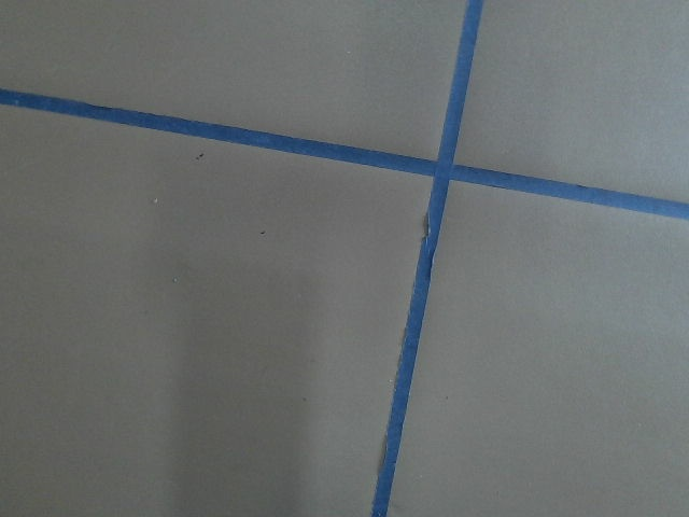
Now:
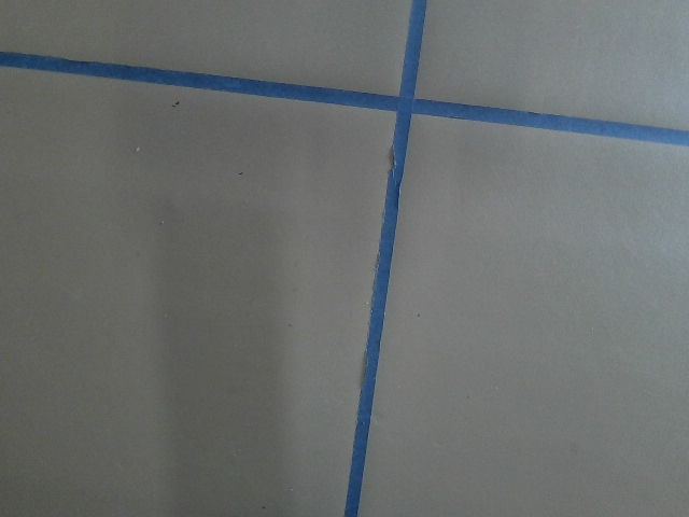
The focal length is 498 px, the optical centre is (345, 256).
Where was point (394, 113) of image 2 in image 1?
[431, 178]
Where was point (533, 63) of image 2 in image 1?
[583, 133]
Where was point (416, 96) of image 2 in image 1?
[455, 162]
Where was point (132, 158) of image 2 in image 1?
[149, 211]
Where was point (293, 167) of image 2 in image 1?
[319, 229]
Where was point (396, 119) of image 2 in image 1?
[433, 184]
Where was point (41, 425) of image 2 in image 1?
[25, 493]
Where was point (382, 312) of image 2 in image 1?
[407, 392]
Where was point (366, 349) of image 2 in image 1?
[387, 432]
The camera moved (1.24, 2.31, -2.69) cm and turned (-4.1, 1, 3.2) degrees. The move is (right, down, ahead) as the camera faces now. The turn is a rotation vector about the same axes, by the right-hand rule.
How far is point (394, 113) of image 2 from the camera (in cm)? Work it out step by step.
In image 1: (431, 178)
Lens distortion: small
Corrected for the turn = (431, 178) rotated by (4.1, -1, -3.2) degrees = (418, 137)
Parallax in x = 418 - 394 = 24 px
Pixels from centre = 418 - 345 = 73 px
Depth = (focal length * move right - pixels from centre * move ahead) / parallax = (498 * 1.24 - 73 * (-2.69)) / 24 = (617.52 - (-196.37)) / 24 = 813.89 / 24 = 33.9 cm
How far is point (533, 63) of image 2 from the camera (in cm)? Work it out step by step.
In image 1: (583, 133)
Lens distortion: small
Corrected for the turn = (583, 133) rotated by (4.1, -1, -3.2) degrees = (569, 82)
Parallax in x = 569 - 533 = 36 px
Pixels from centre = 569 - 345 = 224 px
Depth = (focal length * move right - pixels from centre * move ahead) / parallax = (498 * 1.24 - 224 * (-2.69)) / 36 = (617.52 - (-602.56)) / 36 = 1220.08 / 36 = 33.9 cm
